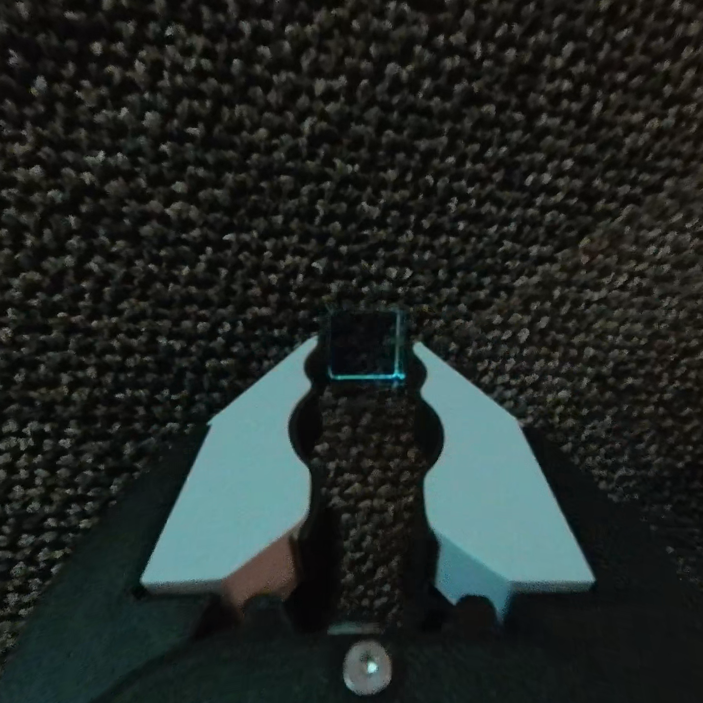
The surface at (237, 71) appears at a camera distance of 14 cm.
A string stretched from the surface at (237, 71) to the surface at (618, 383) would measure 19 cm.
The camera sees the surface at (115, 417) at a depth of 15 cm.
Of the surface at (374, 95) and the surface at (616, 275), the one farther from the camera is the surface at (616, 275).
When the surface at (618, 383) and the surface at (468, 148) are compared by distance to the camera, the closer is the surface at (468, 148).
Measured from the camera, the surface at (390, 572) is 17 cm away.
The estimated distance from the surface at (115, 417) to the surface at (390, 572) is 13 cm.
